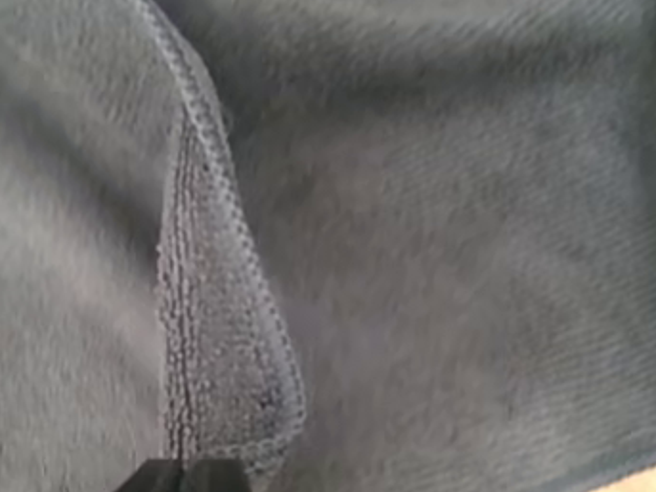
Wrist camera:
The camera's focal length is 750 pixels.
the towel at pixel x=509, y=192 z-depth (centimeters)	20.7
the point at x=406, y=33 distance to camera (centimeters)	20.4
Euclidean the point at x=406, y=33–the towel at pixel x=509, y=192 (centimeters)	5.1
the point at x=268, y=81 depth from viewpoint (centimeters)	20.5
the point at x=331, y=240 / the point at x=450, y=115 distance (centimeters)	4.6
